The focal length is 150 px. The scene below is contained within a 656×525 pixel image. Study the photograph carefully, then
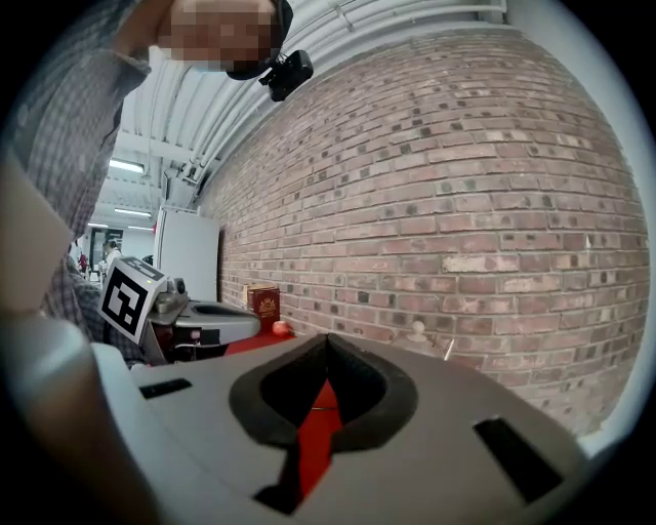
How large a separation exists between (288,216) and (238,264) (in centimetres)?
63.4

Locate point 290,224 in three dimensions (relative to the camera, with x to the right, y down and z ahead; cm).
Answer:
(-18.4, -18.1, 75.7)

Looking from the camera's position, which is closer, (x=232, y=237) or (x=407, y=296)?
(x=407, y=296)

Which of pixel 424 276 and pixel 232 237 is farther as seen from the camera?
pixel 232 237

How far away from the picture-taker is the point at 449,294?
0.368 metres

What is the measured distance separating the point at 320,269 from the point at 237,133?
1.897 m

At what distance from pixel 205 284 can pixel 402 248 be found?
1472 millimetres

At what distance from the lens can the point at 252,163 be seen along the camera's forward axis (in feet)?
3.568

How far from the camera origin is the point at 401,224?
458 millimetres

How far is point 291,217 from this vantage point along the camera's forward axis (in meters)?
0.754

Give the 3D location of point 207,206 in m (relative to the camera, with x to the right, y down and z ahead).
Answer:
(-1.778, -0.795, 1.906)

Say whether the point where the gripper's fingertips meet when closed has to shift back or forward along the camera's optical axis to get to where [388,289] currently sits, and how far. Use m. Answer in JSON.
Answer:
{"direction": "forward", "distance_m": 0.367}

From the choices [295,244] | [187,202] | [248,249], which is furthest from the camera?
[187,202]

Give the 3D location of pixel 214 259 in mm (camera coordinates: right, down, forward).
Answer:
(-1002, -1, 1208)

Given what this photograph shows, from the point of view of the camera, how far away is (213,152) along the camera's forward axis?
4.620 ft

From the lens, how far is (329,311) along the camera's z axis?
601 mm

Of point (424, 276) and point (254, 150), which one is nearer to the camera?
point (424, 276)

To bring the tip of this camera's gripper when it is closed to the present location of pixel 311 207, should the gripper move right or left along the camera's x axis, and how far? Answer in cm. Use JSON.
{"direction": "left", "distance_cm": 6.6}

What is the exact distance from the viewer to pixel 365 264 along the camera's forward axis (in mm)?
525

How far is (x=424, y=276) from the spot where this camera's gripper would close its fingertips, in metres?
0.425

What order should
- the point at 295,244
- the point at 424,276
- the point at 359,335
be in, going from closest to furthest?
the point at 424,276
the point at 359,335
the point at 295,244

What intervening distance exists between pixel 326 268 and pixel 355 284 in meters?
0.139

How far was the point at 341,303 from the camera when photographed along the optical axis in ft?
1.873

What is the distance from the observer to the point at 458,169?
13.75 inches

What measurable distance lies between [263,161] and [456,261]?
1264mm

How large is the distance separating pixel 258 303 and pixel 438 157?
914mm

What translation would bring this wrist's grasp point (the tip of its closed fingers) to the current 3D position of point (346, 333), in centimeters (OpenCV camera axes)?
(8.1, 22.4, 44.2)
